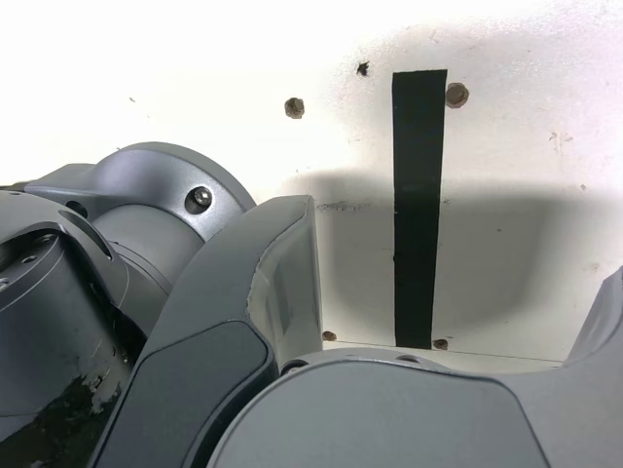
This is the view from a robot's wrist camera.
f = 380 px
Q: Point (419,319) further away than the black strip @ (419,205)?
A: Yes.
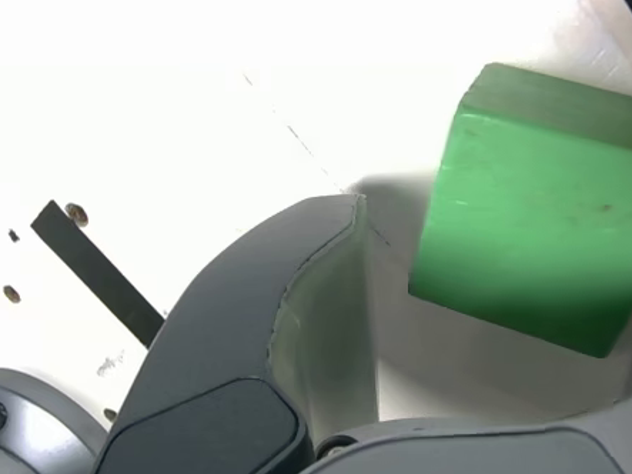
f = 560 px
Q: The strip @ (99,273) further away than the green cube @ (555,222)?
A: Yes.
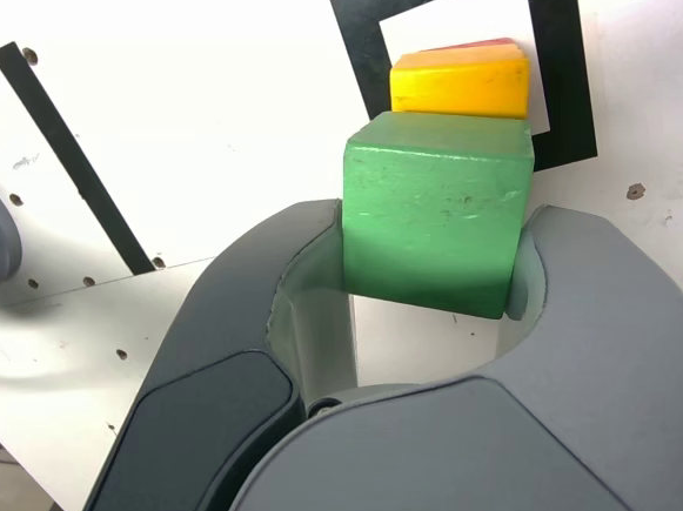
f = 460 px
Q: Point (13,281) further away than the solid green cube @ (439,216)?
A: Yes.
